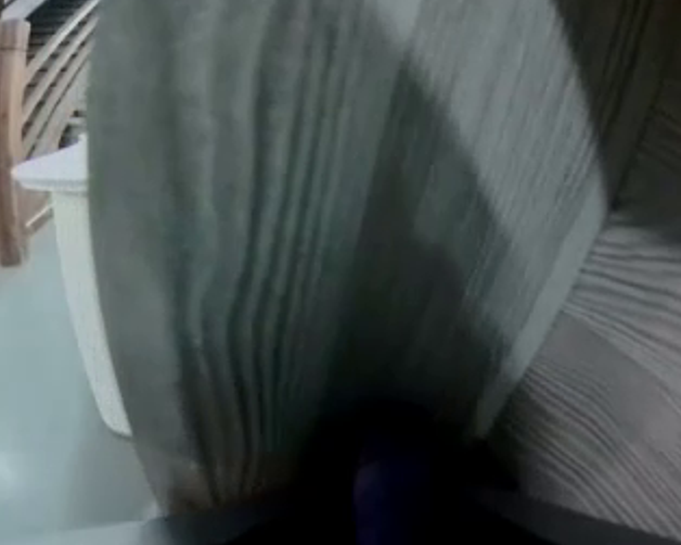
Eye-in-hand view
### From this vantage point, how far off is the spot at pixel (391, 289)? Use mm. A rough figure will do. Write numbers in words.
seventy-one millimetres

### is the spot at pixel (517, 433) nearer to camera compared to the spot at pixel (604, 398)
no

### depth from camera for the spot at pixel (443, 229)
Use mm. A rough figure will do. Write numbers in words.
sixty-eight millimetres

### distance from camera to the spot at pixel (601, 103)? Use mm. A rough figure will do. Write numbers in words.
sixty-six millimetres

